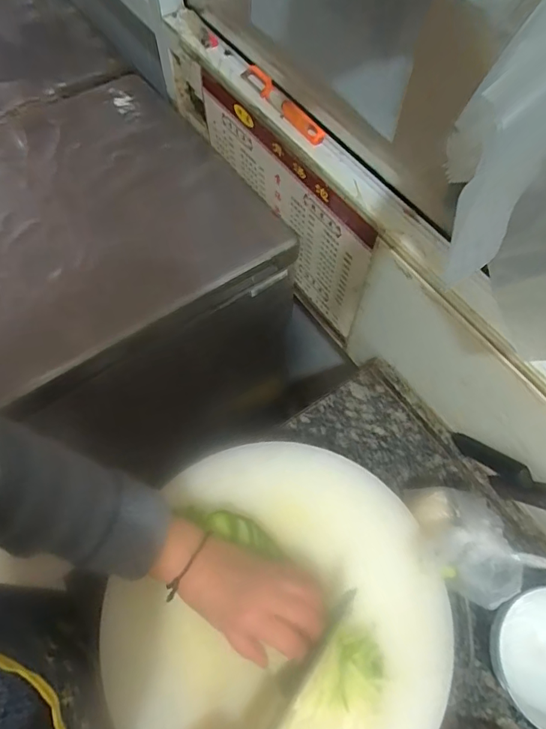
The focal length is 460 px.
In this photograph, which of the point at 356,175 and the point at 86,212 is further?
the point at 86,212

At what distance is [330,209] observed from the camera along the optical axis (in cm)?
62.2

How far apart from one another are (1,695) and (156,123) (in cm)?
88.4

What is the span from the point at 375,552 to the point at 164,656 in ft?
0.828

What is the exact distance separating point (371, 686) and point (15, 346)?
59.8 centimetres

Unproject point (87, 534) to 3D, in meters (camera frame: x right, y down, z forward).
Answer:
(-0.157, 0.144, 0.390)

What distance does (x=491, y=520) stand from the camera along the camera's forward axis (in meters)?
0.539

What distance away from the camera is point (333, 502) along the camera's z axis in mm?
556

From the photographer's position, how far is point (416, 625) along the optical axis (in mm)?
491

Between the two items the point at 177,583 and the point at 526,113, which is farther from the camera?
the point at 177,583

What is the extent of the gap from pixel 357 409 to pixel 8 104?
895 millimetres

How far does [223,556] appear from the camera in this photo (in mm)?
452

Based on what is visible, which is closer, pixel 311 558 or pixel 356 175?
pixel 311 558

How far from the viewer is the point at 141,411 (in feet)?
2.814

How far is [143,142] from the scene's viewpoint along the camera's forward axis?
2.709 feet

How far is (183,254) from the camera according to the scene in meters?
0.747

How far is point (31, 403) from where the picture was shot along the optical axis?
627mm

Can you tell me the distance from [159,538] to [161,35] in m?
0.819

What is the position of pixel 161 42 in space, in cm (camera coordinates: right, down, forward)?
(-19.7, -56.9, 81.0)

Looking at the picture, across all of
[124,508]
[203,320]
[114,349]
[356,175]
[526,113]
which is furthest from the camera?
[203,320]

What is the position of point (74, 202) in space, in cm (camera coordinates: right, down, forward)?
(-32.5, -26.5, 74.9)

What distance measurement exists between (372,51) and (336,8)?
5.9cm

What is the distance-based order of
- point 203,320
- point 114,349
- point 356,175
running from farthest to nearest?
point 203,320, point 114,349, point 356,175
